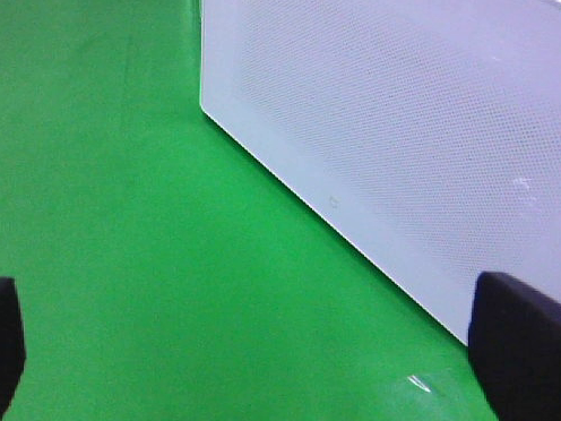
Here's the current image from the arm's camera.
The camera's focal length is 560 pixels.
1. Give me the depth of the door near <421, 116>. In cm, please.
approximately 33.5 centimetres
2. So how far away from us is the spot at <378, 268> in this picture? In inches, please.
approximately 18.2 inches
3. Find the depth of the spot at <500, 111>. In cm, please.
approximately 29.4 centimetres
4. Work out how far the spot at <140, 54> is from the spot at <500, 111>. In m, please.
approximately 0.420 metres
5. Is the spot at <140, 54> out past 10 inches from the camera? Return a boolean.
true
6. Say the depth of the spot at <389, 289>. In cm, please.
approximately 45.3 centimetres
